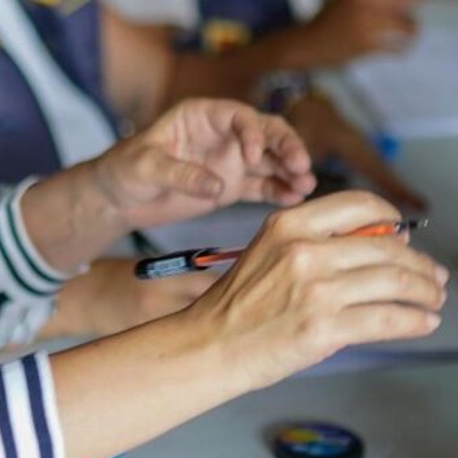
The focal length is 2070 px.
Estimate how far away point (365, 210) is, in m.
0.911
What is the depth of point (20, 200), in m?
1.167
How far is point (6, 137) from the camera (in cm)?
140.2
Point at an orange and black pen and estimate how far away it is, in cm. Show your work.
Pixel: (231, 254)
Endpoints: (134, 270), (427, 222)
Span in the image = √((427 - 134)² + (270 - 222)²) = 297 px
Actual span ≈ 14.0 cm
Distance from the camera = focal length × actual span / span in the image = 2070 × 14.0 / 297 = 97.6 cm
